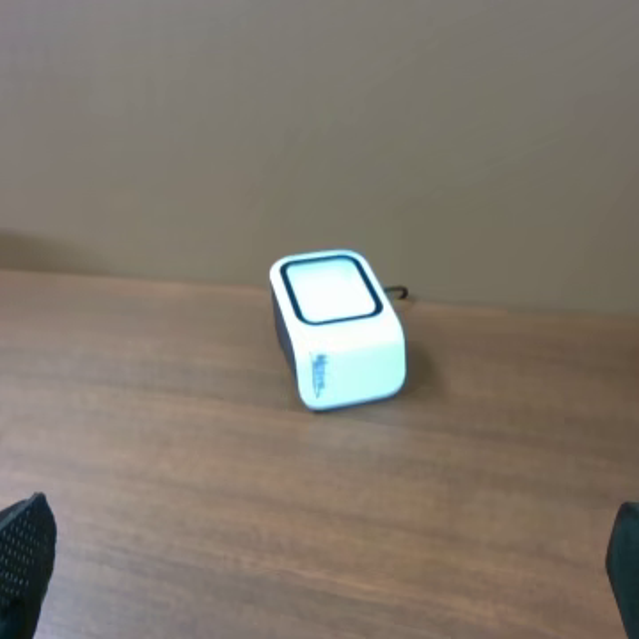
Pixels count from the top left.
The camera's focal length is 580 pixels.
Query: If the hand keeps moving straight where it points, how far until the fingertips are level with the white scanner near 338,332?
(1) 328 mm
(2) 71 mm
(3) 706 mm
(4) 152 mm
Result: (1) 328 mm
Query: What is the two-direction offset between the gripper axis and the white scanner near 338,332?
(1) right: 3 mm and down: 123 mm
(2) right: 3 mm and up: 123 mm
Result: (1) right: 3 mm and down: 123 mm
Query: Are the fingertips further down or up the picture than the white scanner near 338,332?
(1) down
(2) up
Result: (1) down
